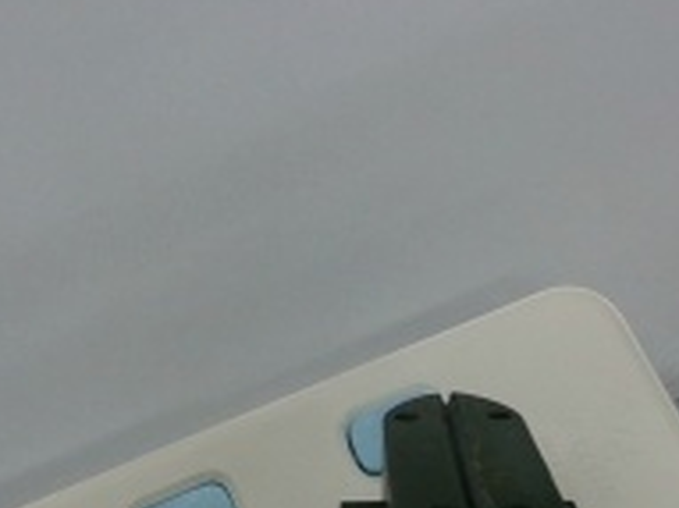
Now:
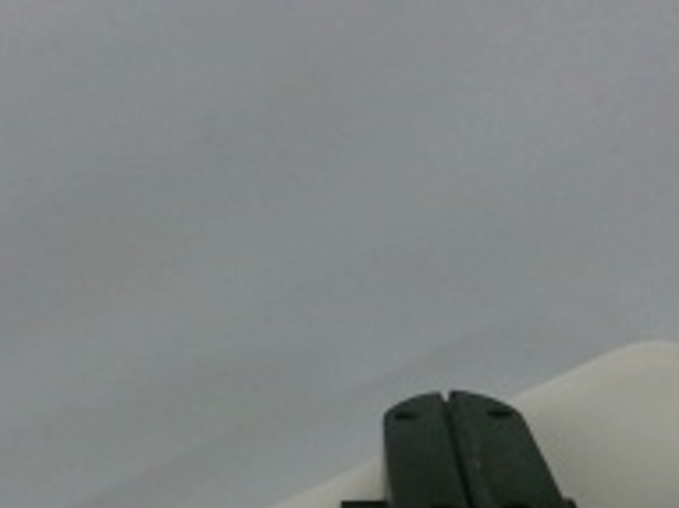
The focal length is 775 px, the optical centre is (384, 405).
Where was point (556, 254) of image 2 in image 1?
[497, 254]
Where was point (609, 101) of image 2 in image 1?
[536, 149]
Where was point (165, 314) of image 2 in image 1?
[182, 292]
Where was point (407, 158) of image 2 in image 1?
[381, 183]
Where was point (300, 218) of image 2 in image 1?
[296, 223]
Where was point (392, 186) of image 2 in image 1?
[370, 203]
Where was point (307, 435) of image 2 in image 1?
[295, 386]
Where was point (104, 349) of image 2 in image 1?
[130, 318]
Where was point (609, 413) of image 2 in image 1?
[535, 335]
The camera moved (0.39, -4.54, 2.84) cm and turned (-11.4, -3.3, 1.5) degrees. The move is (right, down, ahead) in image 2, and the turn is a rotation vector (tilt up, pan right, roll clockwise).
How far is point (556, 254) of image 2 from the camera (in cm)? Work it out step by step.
In image 1: (497, 254)
Lens distortion: small
Corrected for the turn = (497, 254) rotated by (11.4, 3.3, -1.5) degrees = (545, 79)
Shift in y = 79 - 254 = -175 px
Pixels from centre = 79 - 405 = -326 px
Depth = (focal length * move down - pixels from centre * move ahead) / shift = (775 * (-4.54) - (-326) * 2.84) / (-175) = (-3518.5 - (-925.84)) / (-175) = -2592.66 / (-175) = 14.8 cm
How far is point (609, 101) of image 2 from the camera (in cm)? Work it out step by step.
In image 1: (536, 149)
Lens distortion: small
Corrected for the turn = (536, 149) rotated by (11.4, 3.3, -1.5) degrees = (590, -47)
Shift in y = -47 - 101 = -148 px
Pixels from centre = -47 - 405 = -452 px
Depth = (focal length * move down - pixels from centre * move ahead) / shift = (775 * (-4.54) - (-452) * 2.84) / (-148) = (-3518.5 - (-1283.68)) / (-148) = -2234.82 / (-148) = 15.1 cm
